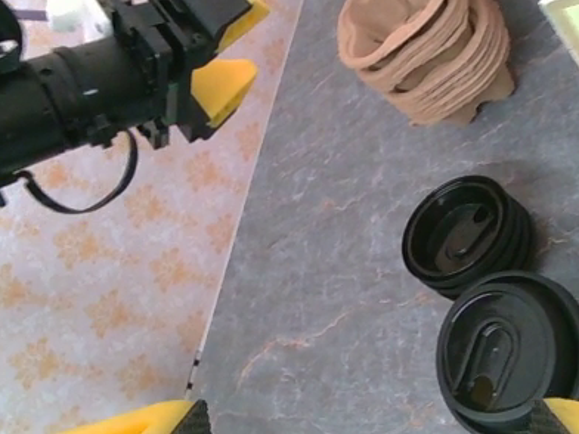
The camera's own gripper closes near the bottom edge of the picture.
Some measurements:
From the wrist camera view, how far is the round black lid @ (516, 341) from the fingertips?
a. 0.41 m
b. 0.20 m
b
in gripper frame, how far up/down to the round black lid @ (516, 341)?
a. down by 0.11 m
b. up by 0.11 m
a
